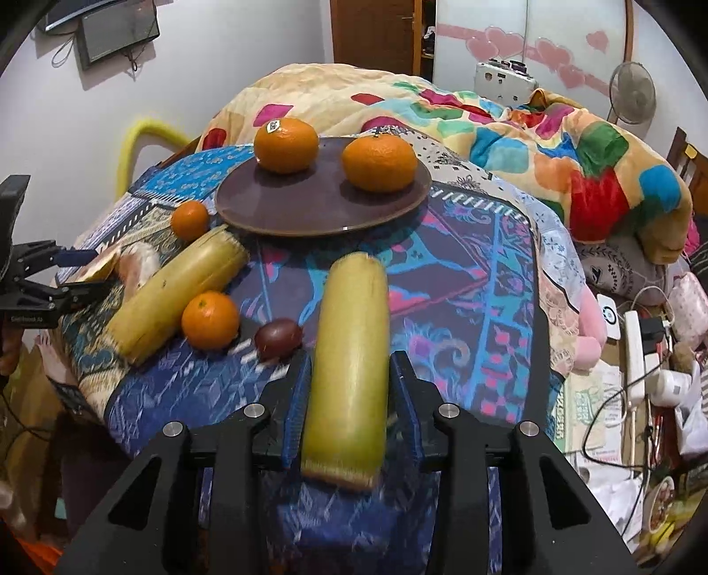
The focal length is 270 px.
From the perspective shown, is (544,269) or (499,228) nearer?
(499,228)

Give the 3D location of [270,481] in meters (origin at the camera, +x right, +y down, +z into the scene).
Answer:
(-0.034, 0.085, 0.099)

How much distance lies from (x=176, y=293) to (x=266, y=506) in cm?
12.2

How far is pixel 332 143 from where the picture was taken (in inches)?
11.23

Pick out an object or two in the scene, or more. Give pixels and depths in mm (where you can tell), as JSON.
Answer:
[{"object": "dark-red oval fruit", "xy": [278, 338], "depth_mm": 134}, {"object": "flat round dark-brown plate", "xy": [322, 200], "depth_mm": 225}, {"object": "small mandarin", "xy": [210, 319], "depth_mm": 128}, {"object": "plush blanket", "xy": [553, 146]}]

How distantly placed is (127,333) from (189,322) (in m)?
0.043

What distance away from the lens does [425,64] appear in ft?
4.428

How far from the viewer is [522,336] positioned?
0.139 metres

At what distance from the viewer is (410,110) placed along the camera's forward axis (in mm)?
470

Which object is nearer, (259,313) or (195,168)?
(259,313)

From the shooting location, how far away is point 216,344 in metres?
0.133

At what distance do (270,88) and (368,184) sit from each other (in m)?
0.646

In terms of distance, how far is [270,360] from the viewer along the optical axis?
0.141 meters

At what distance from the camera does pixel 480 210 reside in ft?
0.706

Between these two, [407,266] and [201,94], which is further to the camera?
[201,94]

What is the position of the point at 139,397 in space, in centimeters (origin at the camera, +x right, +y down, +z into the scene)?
(-12.3, 6.2, 12.0)

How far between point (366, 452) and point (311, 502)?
0.139 feet

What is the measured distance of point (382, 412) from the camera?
0.097 m
